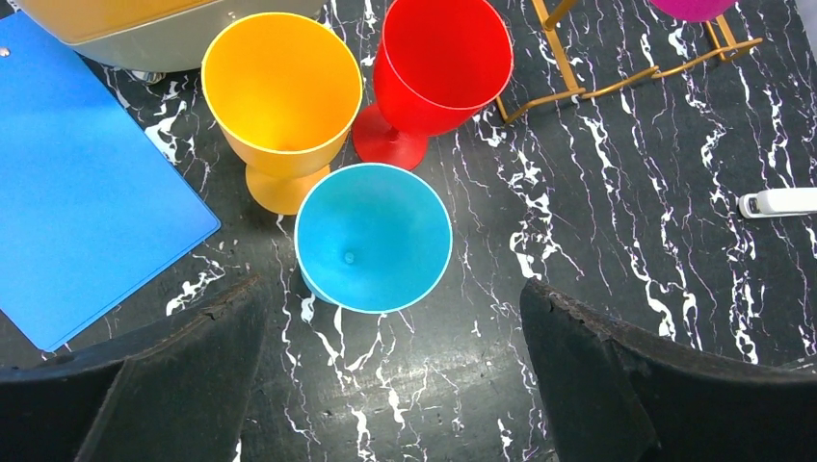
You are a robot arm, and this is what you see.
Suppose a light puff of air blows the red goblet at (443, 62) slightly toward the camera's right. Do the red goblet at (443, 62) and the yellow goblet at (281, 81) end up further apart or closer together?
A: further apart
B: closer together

A: further apart

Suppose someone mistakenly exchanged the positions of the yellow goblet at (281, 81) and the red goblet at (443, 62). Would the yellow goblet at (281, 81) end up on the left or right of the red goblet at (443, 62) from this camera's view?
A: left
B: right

B: right

